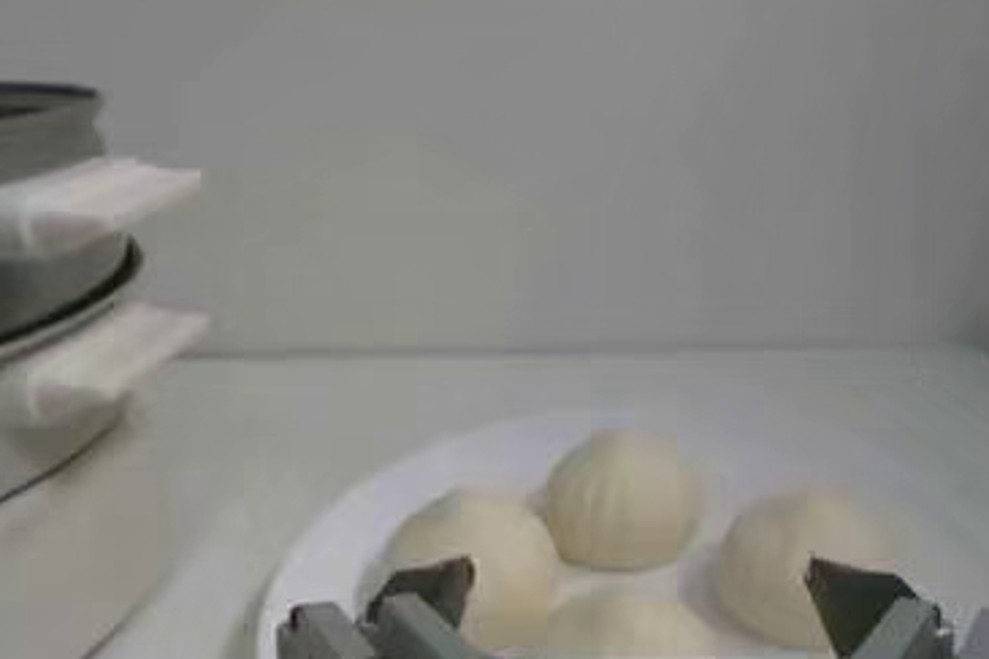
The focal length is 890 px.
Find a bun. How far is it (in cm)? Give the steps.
Location: (619, 500)
Edges: (542, 490), (701, 513)
Span in the image = √((701 - 542)² + (513 - 490)²) = 161 px
True span ≈ 7.5 cm
Depth = focal length × true span / span in the image = 890 × 7.5 / 161 = 41.5 cm
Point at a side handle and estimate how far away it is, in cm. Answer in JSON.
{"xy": [82, 202], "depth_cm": 28.9}
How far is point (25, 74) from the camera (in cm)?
58.7
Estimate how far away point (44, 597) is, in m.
0.334
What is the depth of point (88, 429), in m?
0.346
